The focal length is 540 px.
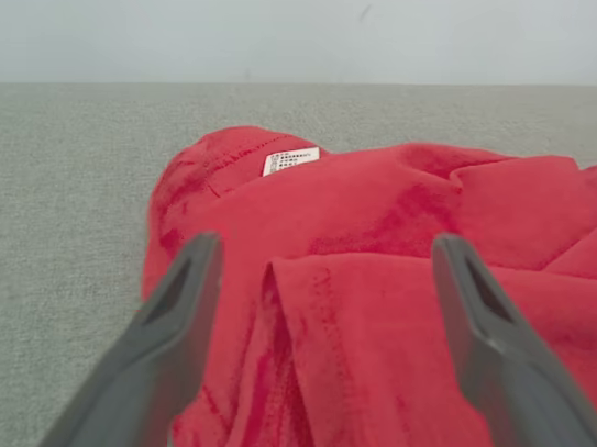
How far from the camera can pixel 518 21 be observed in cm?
60.7

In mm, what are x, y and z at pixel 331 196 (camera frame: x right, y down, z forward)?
(14, -11, 216)

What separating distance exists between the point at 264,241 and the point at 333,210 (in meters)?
0.031

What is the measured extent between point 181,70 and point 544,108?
34.8 centimetres

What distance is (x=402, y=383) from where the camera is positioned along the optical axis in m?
0.153

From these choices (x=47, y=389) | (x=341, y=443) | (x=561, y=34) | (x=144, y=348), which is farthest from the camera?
(x=561, y=34)

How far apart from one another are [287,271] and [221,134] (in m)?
0.109

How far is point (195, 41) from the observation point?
1.769ft

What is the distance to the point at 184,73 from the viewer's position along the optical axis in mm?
554

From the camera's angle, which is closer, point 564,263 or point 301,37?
point 564,263

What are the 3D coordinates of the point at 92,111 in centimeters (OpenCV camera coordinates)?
(-12.4, -6.8, 32.6)

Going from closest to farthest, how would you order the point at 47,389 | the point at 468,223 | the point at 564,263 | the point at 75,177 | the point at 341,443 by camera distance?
the point at 341,443, the point at 47,389, the point at 564,263, the point at 468,223, the point at 75,177

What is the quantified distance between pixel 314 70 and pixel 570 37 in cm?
31.9

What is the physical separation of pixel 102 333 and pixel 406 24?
0.503 meters

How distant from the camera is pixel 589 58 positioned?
658mm

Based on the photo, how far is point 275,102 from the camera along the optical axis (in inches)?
14.44

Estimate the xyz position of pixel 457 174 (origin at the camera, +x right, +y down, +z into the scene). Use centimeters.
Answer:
(7.3, -2.3, 24.2)

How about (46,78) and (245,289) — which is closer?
(245,289)

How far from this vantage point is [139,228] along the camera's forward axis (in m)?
0.234

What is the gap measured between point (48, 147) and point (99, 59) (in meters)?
0.282

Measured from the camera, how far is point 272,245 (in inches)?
7.87

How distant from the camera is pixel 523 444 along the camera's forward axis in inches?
2.71

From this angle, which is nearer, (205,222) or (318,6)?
(205,222)
